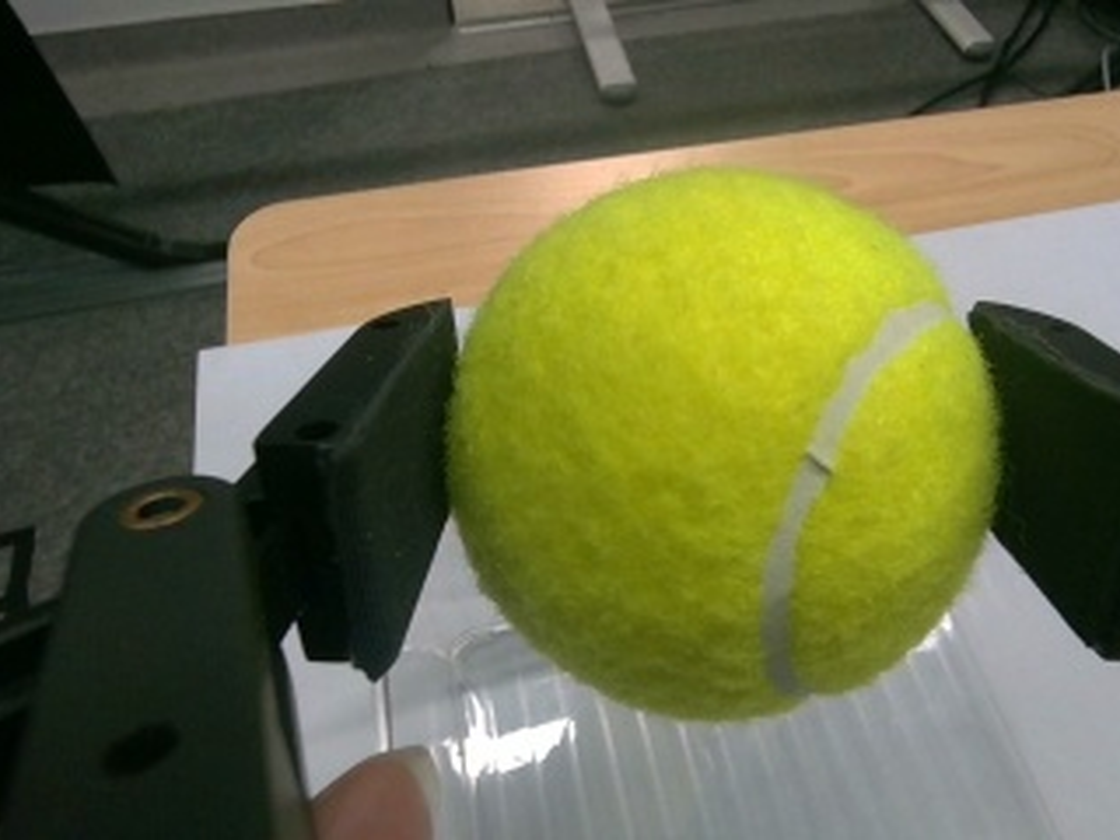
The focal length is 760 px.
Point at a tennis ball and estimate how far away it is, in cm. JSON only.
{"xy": [726, 411], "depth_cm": 7.7}
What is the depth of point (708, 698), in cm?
8.8
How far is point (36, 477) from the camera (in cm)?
92.5
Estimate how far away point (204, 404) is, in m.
0.26
